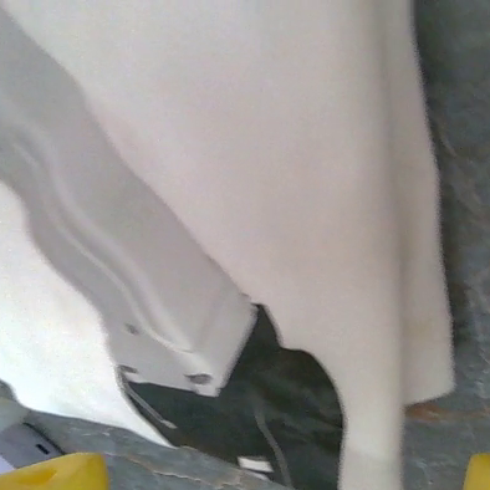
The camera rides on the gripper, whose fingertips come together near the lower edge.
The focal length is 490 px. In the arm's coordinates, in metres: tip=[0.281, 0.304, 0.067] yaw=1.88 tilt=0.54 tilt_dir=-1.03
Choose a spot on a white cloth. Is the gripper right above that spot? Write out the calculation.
White cloth: pixel (272, 117)
Spot straight below the gripper: (330, 413)
Gap right in the picture ≈ -0.015 m
Gap up in the picture ≈ 0.061 m
Picture right, in the arm's axes = (cos(yaw), sin(yaw)) = (cos(1.88), sin(1.88)) = (-0.304, 0.953)
Picture up, in the arm's axes = (-sin(yaw), cos(yaw)) = (-0.953, -0.304)
Move = gap right × picture right + gap up × picture up = -0.015 × (-0.304, 0.953) + 0.061 × (-0.953, -0.304) = (-0.054, -0.033) m
Target = tip + move = (0.281, 0.304) + (-0.054, -0.033) = (0.227, 0.271) m
Length of the move = √((-0.054)² + (-0.033)²) = 0.063 m
Lined up (within 0.02 m)? 0.063 ≥ 0.02, so no
